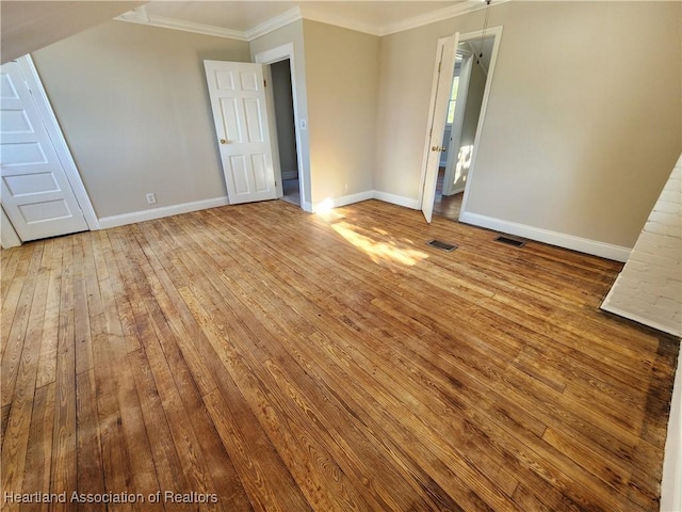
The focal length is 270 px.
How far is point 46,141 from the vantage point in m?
2.95

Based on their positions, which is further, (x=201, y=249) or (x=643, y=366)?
(x=201, y=249)

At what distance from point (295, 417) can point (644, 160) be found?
3.46m

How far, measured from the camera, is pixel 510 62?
2.81m

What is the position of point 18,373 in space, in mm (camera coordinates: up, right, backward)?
(-675, -1848, -1533)

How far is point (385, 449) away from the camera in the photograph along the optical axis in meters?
1.16

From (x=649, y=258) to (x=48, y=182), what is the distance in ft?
18.3

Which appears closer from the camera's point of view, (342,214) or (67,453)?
(67,453)

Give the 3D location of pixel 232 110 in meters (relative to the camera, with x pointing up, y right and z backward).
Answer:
(2.12, -1.58, -3.90)

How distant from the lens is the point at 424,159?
3.89m

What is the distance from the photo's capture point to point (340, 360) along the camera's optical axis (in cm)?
160

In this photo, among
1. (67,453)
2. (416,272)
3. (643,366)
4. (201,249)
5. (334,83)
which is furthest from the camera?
(334,83)

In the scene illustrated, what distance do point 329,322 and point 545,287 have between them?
1.87 m

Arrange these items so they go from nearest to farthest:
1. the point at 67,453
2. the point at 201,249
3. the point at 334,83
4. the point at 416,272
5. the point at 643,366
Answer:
the point at 67,453 → the point at 643,366 → the point at 416,272 → the point at 201,249 → the point at 334,83

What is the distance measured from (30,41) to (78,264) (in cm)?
221

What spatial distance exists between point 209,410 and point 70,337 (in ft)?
4.13

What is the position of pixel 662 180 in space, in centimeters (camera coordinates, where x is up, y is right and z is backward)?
(64, 276, -229)

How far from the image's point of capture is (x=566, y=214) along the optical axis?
2842mm

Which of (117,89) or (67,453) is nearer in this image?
(67,453)

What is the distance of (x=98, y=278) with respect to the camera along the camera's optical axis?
2438 millimetres

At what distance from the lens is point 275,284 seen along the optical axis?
7.68ft

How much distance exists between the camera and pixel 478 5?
286 centimetres

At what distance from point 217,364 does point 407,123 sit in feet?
12.9
